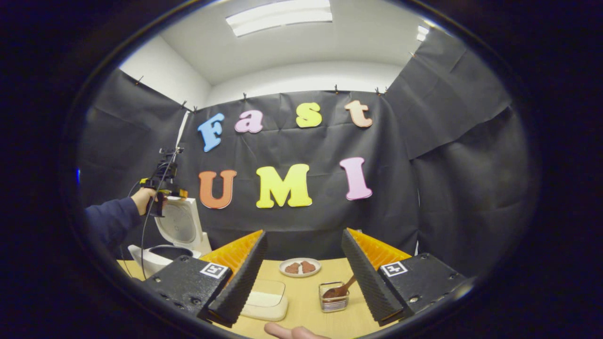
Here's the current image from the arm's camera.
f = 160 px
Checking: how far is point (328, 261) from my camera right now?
That's 64.1cm.
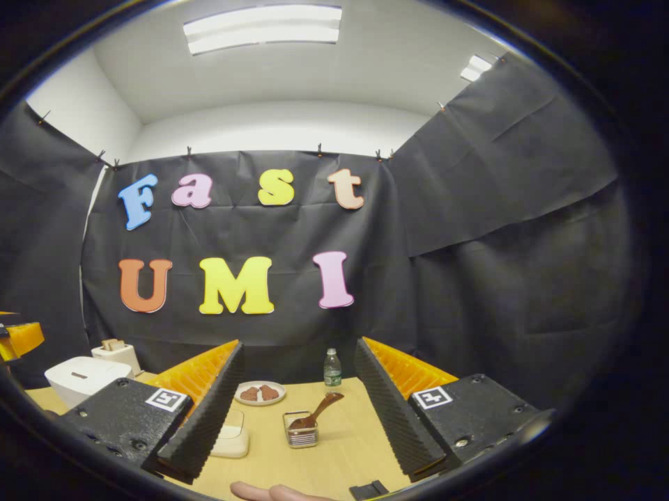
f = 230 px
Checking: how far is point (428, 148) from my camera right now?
That's 96.0cm.
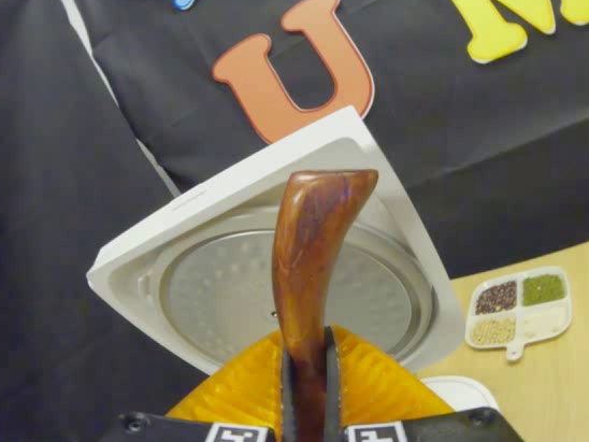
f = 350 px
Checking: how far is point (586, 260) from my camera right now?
That's 41.3cm.
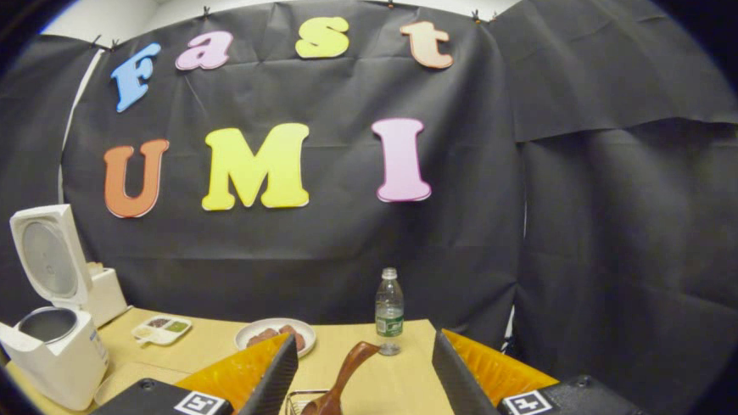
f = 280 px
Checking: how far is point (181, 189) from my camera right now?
That's 71.3cm.
